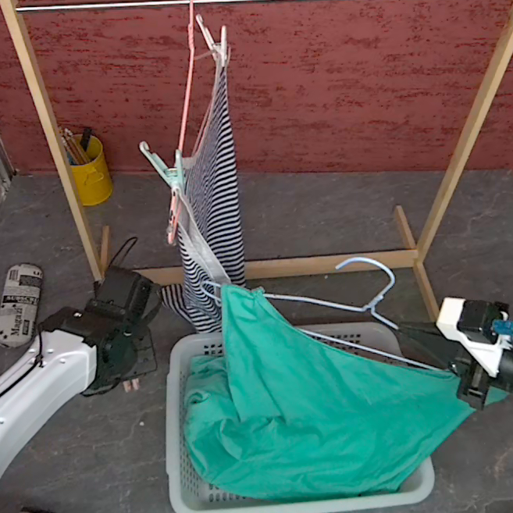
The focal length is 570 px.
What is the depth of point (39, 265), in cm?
107.5
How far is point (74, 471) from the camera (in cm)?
84.8
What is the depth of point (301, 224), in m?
1.16
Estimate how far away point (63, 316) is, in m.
0.63
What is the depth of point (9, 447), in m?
0.48
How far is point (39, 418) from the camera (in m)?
0.53
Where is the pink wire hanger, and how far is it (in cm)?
(172, 221), 59.2 cm
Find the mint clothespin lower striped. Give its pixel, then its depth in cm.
(175, 176), 60.7 cm
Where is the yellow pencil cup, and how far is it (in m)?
(94, 187), 1.133 m
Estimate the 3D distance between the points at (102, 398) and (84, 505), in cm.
15.9
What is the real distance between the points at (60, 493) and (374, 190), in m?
0.82
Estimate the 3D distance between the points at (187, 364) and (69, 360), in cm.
32.0
